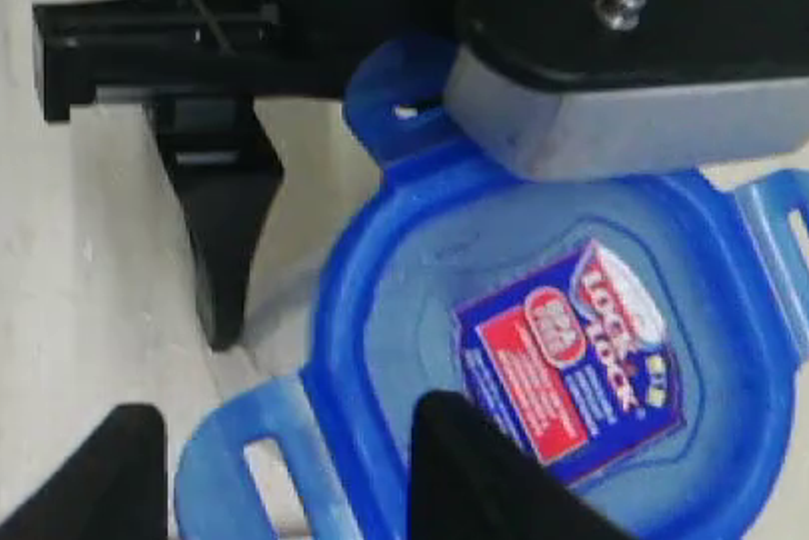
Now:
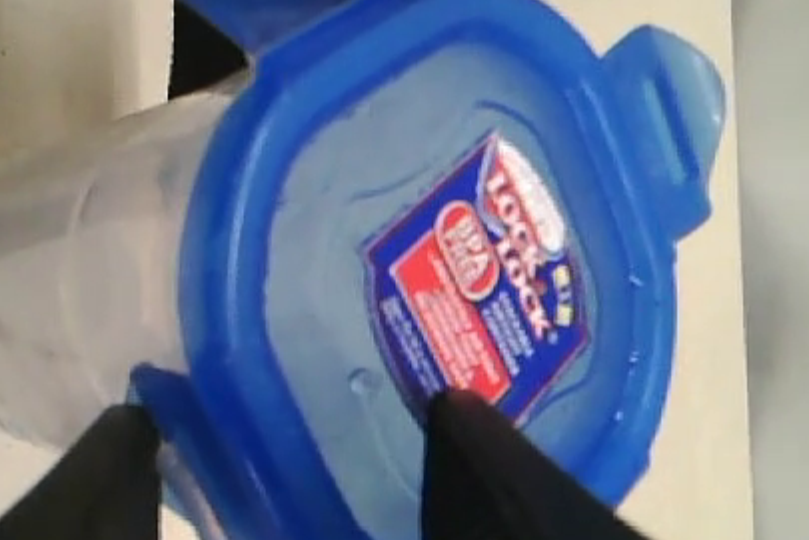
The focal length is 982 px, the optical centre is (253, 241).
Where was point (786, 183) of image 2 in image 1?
out of view
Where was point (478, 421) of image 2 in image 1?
on the gripper
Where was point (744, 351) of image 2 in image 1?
out of view
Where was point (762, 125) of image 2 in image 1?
out of view
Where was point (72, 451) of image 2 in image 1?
on the gripper
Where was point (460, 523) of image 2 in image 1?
on the gripper
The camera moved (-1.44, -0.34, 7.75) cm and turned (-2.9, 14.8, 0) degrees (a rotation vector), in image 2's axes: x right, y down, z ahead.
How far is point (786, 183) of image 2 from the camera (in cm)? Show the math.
Match in image 1: out of view, so can't triangulate
Depth ≈ 39.5 cm
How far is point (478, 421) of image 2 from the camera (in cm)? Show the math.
Match in image 1: it moves with the camera, so can't triangulate
Depth ≈ 10.7 cm
